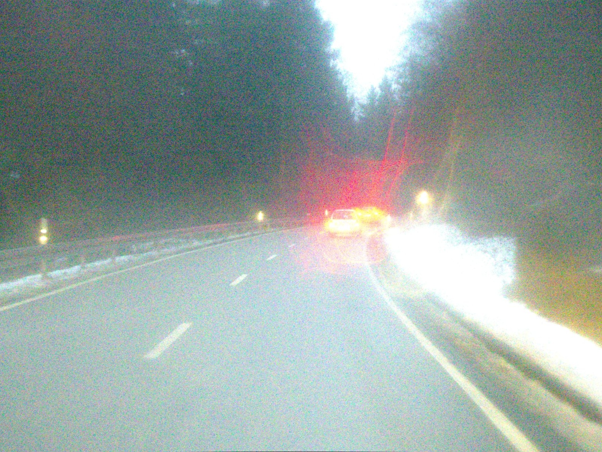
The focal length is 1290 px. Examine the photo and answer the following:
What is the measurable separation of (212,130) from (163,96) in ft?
69.4

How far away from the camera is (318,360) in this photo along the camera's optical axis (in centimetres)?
1344

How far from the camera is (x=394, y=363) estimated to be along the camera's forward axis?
12.9 meters

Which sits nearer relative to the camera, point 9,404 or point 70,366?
point 9,404

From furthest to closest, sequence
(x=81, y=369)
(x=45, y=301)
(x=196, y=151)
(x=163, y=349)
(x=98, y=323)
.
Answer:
(x=196, y=151)
(x=45, y=301)
(x=98, y=323)
(x=163, y=349)
(x=81, y=369)

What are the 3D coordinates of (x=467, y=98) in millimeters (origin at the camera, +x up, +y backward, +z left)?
(4286, -43865, -5654)

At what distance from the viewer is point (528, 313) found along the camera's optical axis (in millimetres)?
16346

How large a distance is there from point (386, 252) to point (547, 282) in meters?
10.4

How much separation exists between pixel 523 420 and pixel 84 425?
10.5 feet

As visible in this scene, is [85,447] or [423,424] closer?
[85,447]

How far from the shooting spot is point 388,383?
1158 centimetres

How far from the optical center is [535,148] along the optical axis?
4353 cm

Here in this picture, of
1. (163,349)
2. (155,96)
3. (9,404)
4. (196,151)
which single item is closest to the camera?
(9,404)

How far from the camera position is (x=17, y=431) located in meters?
9.09

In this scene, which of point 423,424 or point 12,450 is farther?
point 423,424

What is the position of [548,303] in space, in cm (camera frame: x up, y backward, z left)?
(-94, -1571, -300)

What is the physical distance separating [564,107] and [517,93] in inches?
465

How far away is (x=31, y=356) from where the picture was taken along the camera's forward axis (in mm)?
13541

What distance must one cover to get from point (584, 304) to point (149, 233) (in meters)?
44.5

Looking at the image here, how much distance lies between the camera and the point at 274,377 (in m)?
12.0

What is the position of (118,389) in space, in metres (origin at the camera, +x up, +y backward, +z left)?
(-1.40, -11.09, 1.57)

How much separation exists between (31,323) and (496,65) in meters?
29.8

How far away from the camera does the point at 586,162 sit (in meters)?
32.1
